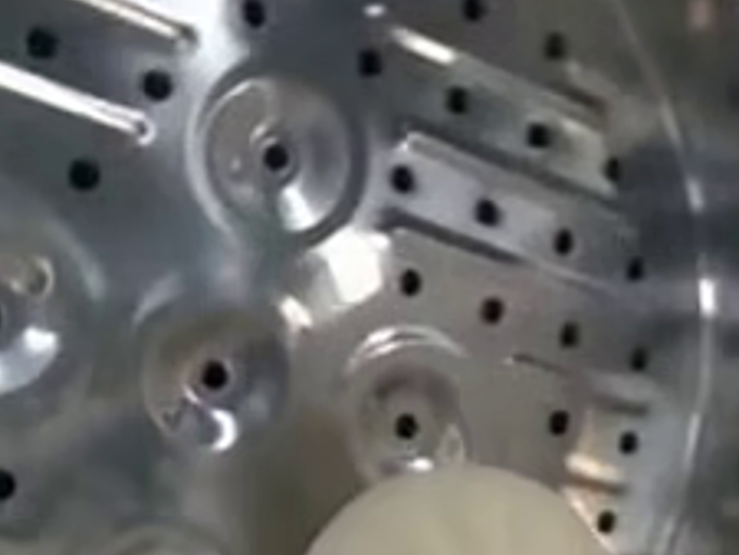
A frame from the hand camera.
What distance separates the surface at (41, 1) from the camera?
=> Around 232 mm.
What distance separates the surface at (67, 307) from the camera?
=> Around 234 mm.
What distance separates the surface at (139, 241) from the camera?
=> Around 240 mm.
